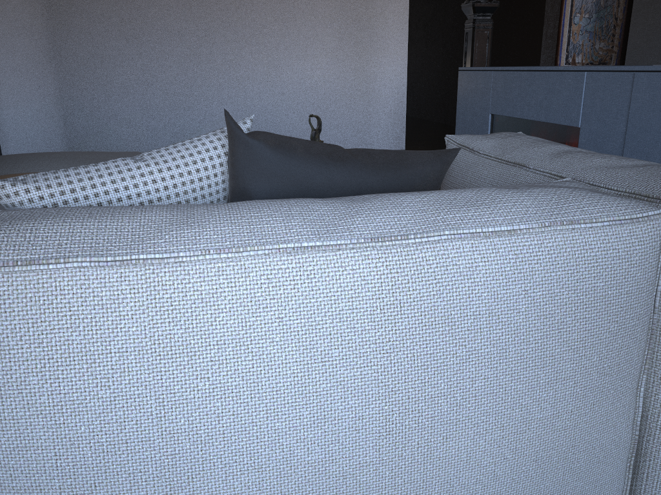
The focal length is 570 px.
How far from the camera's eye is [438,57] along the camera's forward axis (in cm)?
880

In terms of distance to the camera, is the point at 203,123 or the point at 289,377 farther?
the point at 203,123

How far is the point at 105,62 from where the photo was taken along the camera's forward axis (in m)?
5.29

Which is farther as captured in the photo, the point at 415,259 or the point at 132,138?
the point at 132,138

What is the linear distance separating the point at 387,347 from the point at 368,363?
0.11ft

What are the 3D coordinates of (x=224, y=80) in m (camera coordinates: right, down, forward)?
(-1.03, -1.66, 5.55)

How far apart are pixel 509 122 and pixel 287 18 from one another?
3.04 m

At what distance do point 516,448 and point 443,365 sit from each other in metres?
0.19

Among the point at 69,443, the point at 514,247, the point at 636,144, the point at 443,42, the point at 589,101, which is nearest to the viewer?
the point at 69,443

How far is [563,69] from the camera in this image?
2.73 metres

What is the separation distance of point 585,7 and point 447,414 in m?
6.47

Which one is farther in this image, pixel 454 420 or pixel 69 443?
pixel 454 420

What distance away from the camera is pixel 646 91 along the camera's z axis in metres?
2.23

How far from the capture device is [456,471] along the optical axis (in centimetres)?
83

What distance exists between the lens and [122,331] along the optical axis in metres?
0.70

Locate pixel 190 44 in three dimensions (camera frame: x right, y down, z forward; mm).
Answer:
(-1317, -1948, 5393)

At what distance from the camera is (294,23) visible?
5532 millimetres

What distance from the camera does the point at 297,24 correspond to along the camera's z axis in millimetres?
5541

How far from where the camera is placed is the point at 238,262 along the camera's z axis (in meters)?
0.73

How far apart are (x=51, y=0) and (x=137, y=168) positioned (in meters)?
5.04

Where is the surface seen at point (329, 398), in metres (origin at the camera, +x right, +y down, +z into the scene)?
(0.00, 0.20, 0.76)

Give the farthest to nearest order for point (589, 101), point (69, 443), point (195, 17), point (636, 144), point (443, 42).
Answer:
point (443, 42) > point (195, 17) > point (589, 101) > point (636, 144) > point (69, 443)

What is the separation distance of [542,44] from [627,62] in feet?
3.14
